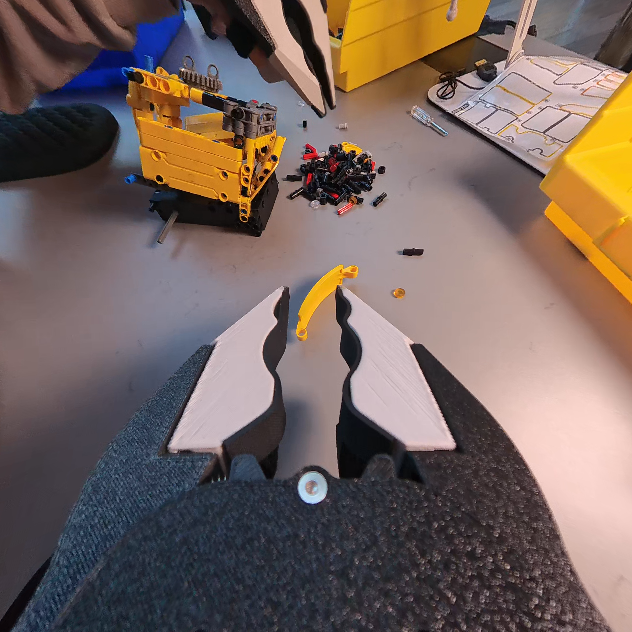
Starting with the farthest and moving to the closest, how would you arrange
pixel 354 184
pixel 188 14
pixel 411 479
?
pixel 188 14, pixel 354 184, pixel 411 479

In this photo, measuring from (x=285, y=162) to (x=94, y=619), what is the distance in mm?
334

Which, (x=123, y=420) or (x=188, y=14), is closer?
(x=123, y=420)

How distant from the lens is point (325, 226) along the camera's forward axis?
24.6cm

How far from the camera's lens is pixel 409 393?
2.99 inches

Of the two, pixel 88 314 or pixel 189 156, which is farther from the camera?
pixel 88 314

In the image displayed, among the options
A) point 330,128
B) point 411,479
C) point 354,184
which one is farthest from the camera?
point 330,128

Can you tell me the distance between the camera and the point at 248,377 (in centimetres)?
8.1

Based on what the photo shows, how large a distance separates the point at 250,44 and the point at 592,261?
1.092 feet

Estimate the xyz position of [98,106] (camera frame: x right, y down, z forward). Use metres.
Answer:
(-0.280, -0.270, 0.341)

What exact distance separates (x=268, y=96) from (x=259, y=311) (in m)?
0.393

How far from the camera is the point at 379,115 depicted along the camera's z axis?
32.6 cm

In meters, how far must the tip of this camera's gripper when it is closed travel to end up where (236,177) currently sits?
0.118

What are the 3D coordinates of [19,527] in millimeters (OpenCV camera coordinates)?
(-169, 121, 151)

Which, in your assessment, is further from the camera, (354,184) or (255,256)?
(354,184)

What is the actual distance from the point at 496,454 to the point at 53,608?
0.086 m

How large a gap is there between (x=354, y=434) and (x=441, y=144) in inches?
13.27

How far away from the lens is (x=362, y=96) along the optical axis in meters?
0.349

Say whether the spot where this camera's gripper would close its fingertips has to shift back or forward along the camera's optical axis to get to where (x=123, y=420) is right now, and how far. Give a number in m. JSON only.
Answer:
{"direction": "forward", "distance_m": 0.023}

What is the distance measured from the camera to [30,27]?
224 millimetres

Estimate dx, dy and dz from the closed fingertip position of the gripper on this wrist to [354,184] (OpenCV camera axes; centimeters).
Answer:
(3.8, -11.5, 10.8)

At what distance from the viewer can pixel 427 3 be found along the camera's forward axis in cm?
32.6

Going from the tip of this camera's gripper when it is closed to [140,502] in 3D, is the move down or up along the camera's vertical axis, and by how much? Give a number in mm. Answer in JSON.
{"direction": "down", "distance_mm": 51}

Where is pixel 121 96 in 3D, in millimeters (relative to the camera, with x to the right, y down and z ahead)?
(-285, -320, 388)

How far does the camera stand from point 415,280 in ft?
0.698

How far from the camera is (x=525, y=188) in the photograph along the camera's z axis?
0.252 meters

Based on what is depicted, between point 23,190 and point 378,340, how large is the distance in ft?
1.419
